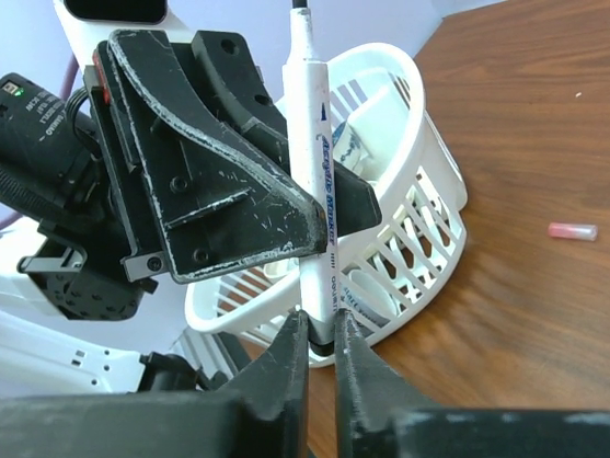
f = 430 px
In this picture, the pink pen cap @ (566, 230) is left of the gripper or right?
right
How deep is the pink pen cap @ (566, 230) relative to the fingertips, in the gripper's pointing direction in centimeters?
19.5 cm
